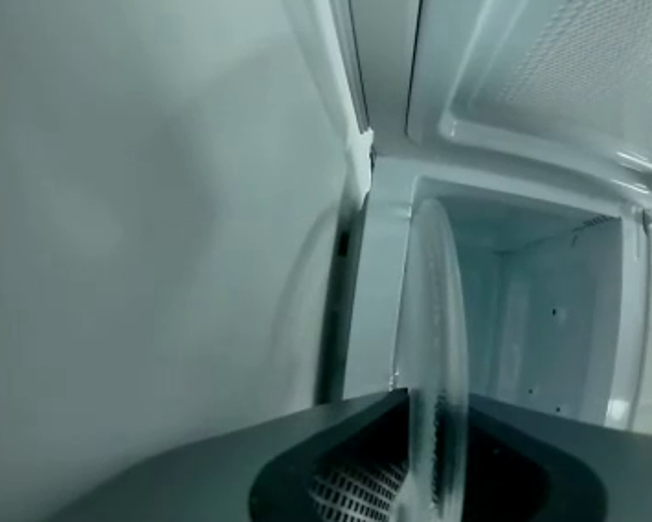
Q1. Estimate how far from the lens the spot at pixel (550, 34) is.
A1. 53 mm from the camera.

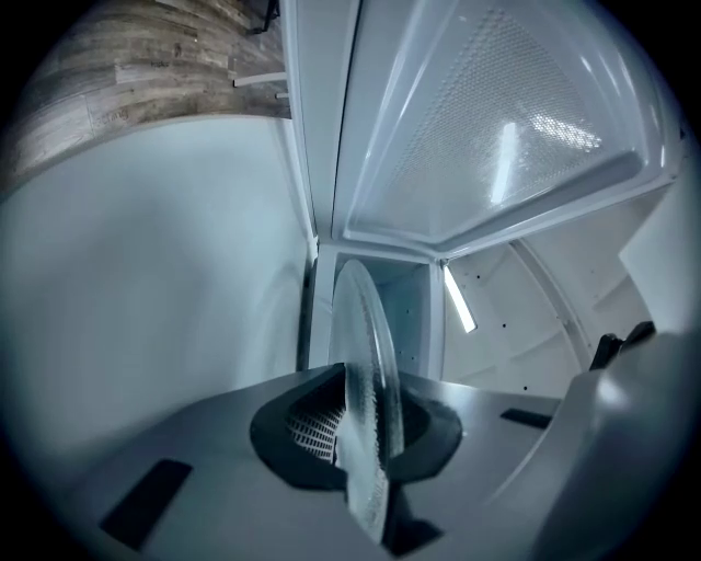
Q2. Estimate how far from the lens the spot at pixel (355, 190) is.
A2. 129 mm from the camera.

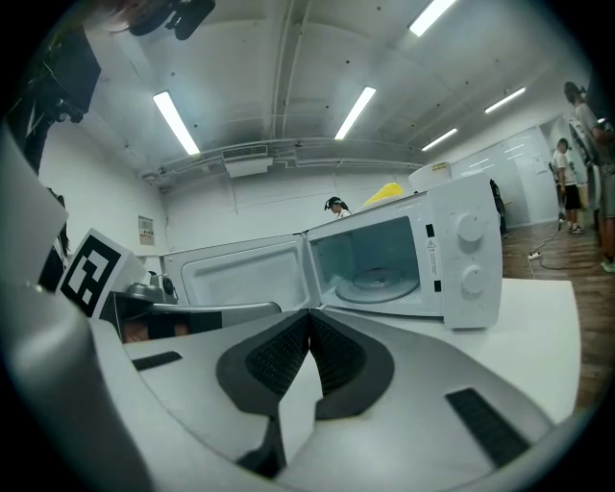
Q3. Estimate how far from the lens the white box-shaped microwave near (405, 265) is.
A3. 464 mm from the camera.

